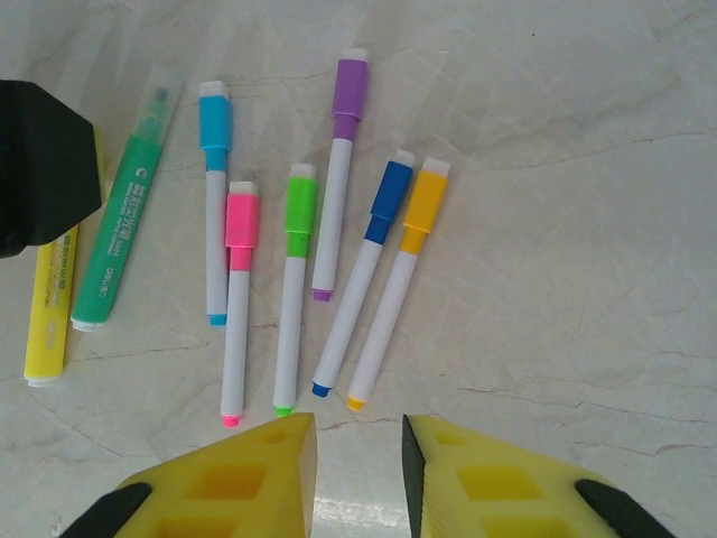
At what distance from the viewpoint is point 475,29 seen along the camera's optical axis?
194mm

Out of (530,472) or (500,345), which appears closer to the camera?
(530,472)

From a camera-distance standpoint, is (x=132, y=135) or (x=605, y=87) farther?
(x=132, y=135)

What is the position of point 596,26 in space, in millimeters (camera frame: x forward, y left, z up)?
(185, -103, 104)

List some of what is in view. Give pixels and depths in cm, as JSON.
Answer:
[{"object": "yellow highlighter", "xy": [49, 314], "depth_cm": 21.5}, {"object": "green highlighter", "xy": [126, 224], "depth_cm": 21.7}]

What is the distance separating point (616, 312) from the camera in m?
0.182

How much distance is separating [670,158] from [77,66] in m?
0.286

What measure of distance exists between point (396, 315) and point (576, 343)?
0.252 ft

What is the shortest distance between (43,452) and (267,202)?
0.177 m

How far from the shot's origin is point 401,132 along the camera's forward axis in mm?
199

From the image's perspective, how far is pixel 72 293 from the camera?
0.738ft

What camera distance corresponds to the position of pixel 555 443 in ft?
0.608

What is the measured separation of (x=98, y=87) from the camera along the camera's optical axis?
0.226 m

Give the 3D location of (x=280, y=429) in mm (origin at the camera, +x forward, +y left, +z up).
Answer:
(81, 13, -30)

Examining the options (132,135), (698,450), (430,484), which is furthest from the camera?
(132,135)

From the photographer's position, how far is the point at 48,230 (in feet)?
0.552

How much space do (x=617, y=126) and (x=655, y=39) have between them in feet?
0.125

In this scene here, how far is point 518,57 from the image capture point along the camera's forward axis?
7.50 inches
